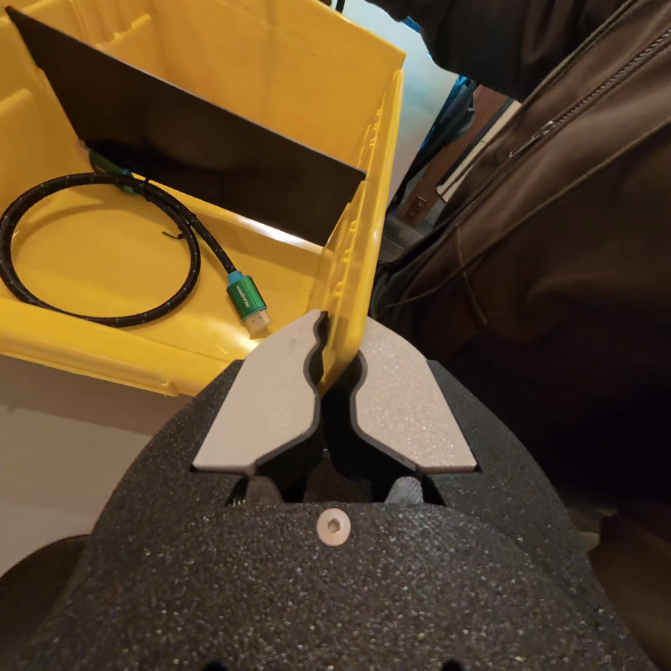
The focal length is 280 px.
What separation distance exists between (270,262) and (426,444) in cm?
19.9

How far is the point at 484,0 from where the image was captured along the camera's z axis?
1.040ft

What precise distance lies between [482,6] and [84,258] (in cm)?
48.4

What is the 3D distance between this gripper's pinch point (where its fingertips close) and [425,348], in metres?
0.205

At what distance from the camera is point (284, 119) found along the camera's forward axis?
260mm

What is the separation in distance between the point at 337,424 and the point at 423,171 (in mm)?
1781

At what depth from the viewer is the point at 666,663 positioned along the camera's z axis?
14.2 centimetres

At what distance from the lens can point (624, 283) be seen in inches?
7.20

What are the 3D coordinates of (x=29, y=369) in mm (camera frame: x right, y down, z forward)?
(-162, 18, 149)

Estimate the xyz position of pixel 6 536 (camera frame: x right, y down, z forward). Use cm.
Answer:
(-14.3, 8.7, 12.2)

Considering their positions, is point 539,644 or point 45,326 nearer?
point 539,644

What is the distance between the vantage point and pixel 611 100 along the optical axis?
196mm

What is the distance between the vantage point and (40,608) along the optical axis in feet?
0.371

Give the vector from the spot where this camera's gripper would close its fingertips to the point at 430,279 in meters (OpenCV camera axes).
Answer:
(0.105, -0.052, 0.164)

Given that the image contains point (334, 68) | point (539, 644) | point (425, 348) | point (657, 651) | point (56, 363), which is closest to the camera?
point (539, 644)

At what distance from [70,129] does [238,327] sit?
0.175 meters

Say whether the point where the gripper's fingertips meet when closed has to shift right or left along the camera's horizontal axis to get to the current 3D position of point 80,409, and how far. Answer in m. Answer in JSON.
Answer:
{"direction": "left", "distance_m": 0.134}

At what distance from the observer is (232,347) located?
191 mm

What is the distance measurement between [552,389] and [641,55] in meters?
0.233

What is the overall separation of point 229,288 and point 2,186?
13.7 cm

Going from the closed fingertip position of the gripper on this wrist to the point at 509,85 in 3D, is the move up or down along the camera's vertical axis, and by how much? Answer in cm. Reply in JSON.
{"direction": "up", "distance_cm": 30.8}

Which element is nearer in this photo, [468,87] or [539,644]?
[539,644]

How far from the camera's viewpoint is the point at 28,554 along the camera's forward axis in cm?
11.9

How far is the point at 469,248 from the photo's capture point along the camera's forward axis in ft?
0.898

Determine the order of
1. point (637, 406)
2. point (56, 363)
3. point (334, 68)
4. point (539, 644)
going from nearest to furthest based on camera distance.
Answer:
point (539, 644)
point (56, 363)
point (637, 406)
point (334, 68)

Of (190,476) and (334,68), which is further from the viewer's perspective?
(334,68)

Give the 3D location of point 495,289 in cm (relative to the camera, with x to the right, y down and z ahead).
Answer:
(14.3, -4.1, 25.2)
